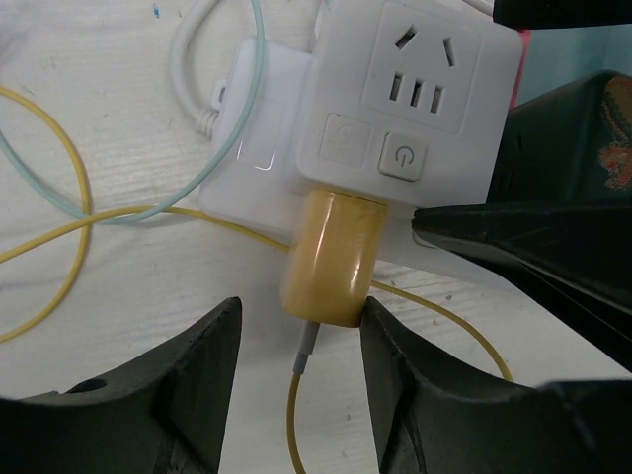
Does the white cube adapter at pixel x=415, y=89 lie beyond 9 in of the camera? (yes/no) No
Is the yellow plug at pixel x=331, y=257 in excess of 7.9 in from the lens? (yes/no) No
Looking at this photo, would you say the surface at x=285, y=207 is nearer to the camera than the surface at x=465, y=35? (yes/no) No
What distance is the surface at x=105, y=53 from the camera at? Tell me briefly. 6.9 in.
